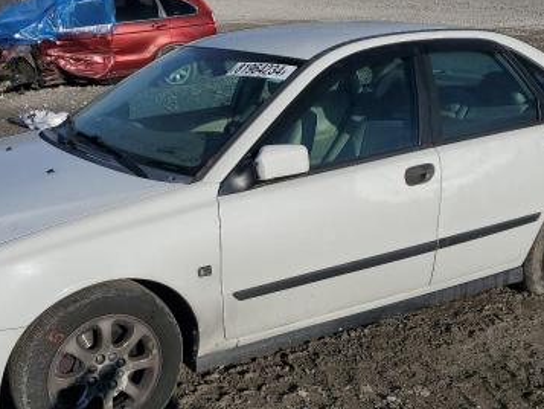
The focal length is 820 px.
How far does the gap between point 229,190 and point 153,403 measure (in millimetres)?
926

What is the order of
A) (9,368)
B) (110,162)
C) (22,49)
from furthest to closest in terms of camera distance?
1. (22,49)
2. (110,162)
3. (9,368)

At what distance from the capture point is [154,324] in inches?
126

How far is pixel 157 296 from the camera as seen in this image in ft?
10.7

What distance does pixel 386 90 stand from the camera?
3956mm

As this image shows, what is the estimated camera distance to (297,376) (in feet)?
12.7

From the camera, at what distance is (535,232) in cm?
448

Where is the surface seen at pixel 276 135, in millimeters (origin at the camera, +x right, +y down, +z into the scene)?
(17, -296, 3538)

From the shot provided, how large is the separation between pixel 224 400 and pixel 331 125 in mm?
1321

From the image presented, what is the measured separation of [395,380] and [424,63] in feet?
5.01

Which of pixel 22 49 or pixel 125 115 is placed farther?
pixel 22 49

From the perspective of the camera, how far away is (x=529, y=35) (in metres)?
17.9

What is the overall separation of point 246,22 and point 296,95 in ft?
67.8

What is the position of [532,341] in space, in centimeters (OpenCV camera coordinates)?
(133, 70, 429)

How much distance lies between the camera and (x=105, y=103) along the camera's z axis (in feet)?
14.2

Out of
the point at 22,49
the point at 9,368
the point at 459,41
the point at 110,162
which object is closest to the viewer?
the point at 9,368

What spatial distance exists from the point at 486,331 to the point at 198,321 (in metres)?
1.77

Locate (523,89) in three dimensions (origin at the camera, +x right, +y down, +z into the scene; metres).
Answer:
(1.31, -0.60, 4.42)

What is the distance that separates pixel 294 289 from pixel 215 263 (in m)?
0.44

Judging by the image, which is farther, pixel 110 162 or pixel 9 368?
pixel 110 162

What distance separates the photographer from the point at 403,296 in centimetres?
399

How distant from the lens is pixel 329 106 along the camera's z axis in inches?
149
